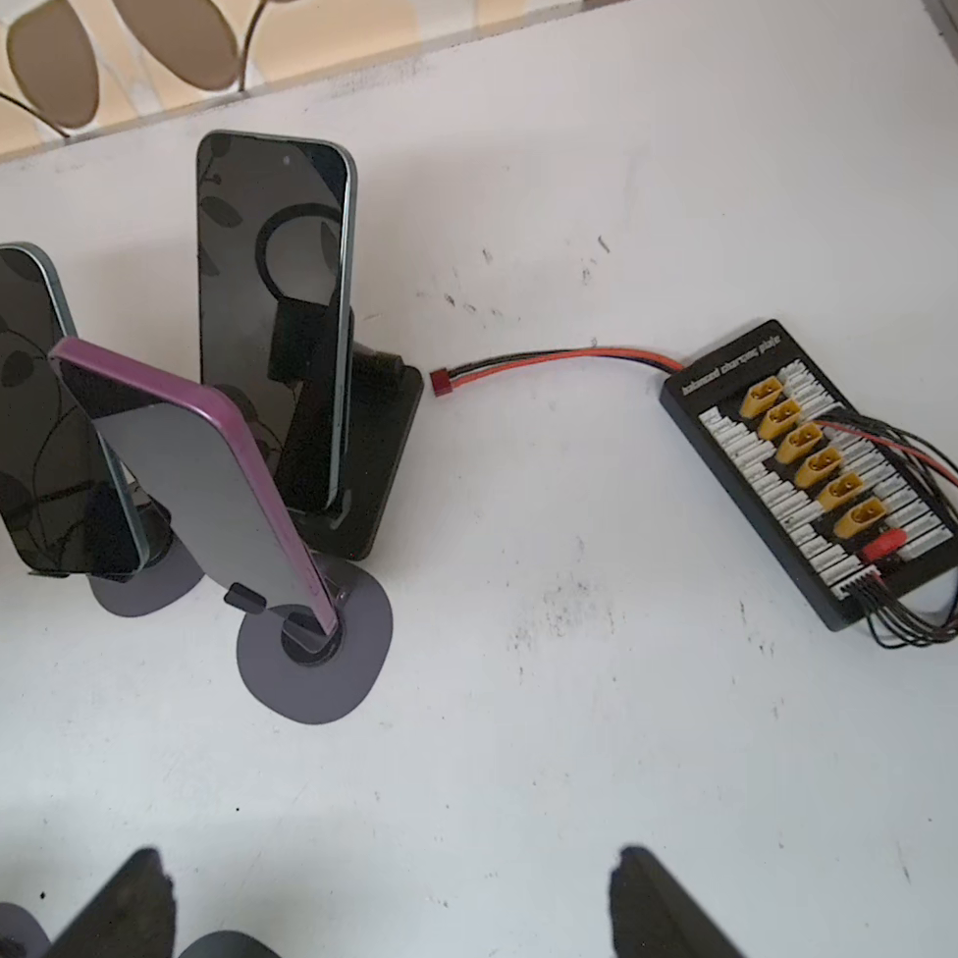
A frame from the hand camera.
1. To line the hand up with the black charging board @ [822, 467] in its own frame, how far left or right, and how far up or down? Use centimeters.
It's 20.8cm to the right and 3.6cm down.
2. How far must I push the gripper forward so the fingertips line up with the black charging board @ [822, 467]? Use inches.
9.1in in the pointing direction.
